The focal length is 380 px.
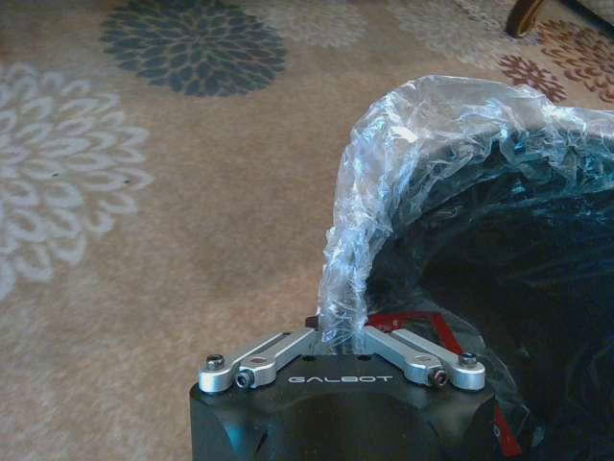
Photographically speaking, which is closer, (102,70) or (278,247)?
(278,247)

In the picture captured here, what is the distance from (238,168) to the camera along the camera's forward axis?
0.627 metres

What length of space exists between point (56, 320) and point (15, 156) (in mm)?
269

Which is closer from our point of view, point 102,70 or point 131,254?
point 131,254

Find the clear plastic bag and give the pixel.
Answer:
(384, 173)

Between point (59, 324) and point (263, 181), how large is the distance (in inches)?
13.57

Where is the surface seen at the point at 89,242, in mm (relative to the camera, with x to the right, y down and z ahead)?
(-288, 9, 493)

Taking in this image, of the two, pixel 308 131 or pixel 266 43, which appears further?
pixel 266 43

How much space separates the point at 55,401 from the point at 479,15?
1.503m

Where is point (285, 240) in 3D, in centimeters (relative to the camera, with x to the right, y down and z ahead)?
(-3.5, 0.7, 57.0)

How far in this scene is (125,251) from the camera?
49.9 centimetres

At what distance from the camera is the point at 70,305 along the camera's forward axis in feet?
1.459

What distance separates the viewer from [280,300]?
1.691 ft

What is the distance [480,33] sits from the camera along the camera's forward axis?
1.178m

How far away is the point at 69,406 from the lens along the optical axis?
1.280 feet

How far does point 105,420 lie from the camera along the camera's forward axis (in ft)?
1.284

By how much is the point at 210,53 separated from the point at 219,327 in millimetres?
591

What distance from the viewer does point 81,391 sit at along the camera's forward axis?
0.400 metres
